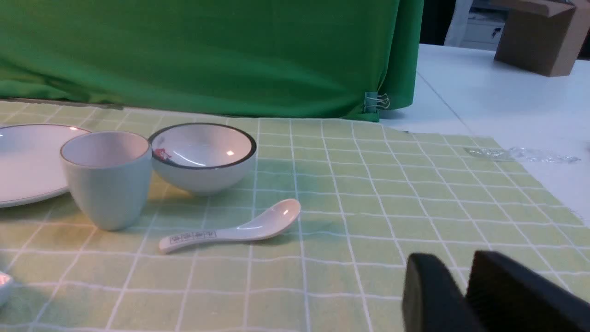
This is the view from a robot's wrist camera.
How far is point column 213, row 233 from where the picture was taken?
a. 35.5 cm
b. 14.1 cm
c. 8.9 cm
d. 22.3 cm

a. 35.5 cm

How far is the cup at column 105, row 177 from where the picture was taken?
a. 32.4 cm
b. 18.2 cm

a. 32.4 cm

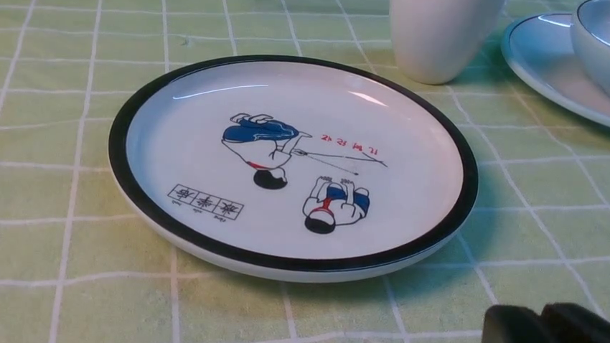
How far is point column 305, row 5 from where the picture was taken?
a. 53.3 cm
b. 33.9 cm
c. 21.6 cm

a. 53.3 cm

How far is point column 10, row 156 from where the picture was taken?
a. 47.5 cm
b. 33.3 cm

b. 33.3 cm

